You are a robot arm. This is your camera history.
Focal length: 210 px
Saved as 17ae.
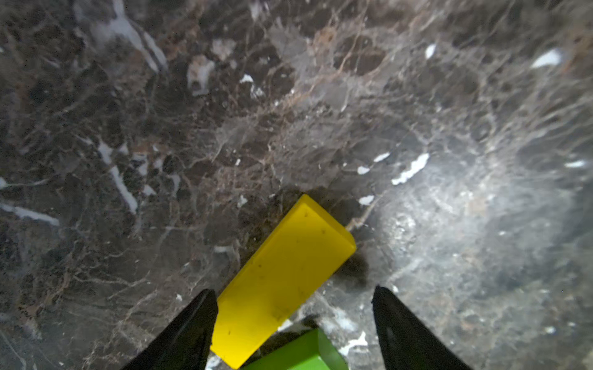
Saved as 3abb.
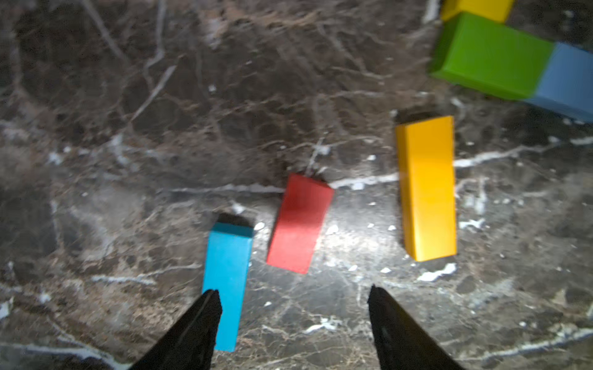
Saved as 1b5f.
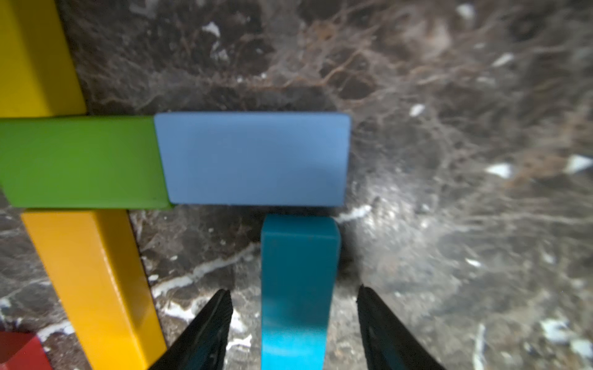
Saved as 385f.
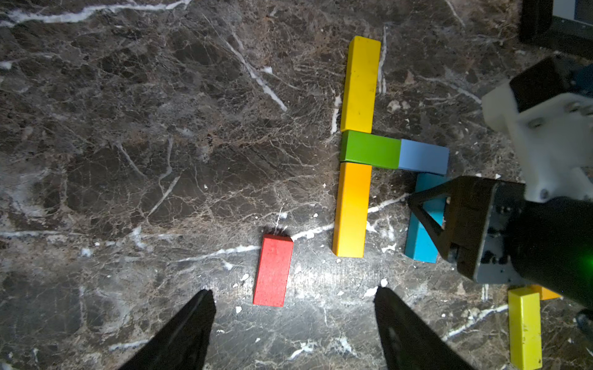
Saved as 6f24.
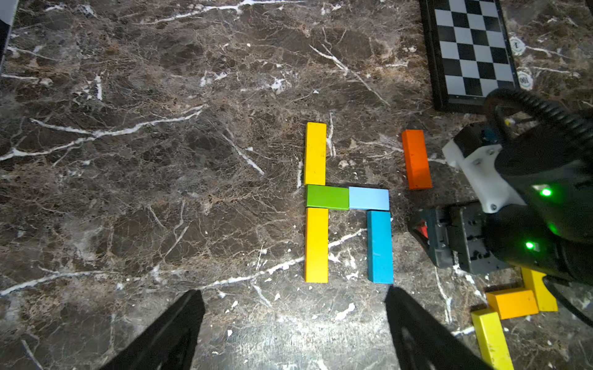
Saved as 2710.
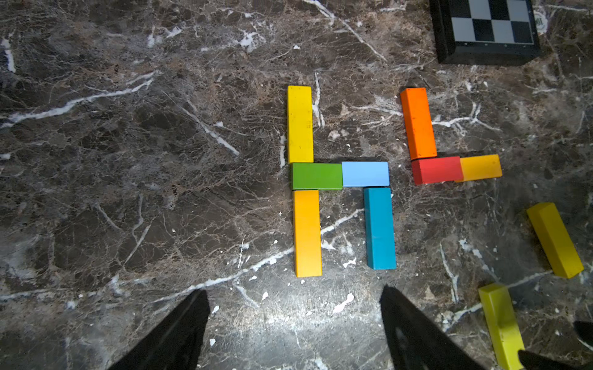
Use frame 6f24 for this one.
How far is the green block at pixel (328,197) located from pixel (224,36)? 11.9 inches.
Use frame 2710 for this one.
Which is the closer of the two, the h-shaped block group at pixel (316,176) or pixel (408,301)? Pixel (408,301).
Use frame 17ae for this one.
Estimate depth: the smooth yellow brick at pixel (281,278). 3.6 inches.
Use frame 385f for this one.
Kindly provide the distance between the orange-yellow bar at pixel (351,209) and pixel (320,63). 5.8 inches.
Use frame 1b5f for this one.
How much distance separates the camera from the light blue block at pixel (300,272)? 3.0 inches.
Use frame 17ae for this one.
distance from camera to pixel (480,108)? 3.3 inches.
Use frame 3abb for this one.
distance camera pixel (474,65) 4.7 inches.
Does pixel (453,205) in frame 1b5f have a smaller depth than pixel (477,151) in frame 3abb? Yes.
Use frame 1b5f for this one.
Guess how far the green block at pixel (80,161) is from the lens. 2.7 inches.
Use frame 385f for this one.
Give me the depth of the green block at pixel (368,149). 8.4 inches.
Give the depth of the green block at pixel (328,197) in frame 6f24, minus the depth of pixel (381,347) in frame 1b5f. 8.7 inches.
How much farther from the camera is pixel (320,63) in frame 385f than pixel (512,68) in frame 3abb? 3.9 inches.
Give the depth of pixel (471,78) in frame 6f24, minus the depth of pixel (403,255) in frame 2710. 3.3 inches.
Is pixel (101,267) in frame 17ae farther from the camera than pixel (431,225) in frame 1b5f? Yes.
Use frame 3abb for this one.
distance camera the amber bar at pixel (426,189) 5.3 inches.
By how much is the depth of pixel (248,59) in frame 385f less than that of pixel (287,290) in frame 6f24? 2.7 inches.
